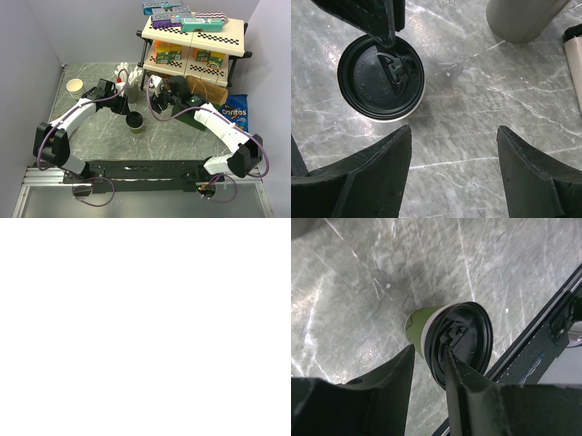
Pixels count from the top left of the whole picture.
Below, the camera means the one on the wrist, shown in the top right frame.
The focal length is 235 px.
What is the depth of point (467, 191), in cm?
36.0
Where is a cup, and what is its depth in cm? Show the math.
Pixel: (380, 78)
Opposite edges: (337, 76), (424, 82)
Apparent size = √((424 - 337)² + (82 - 76)²) = 87 px
True size ≈ 9.1 cm
Depth = focal length × true size / apparent size = 235 × 9.1 / 87 = 24.6 cm
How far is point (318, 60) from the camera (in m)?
0.370
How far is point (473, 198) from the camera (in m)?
0.359
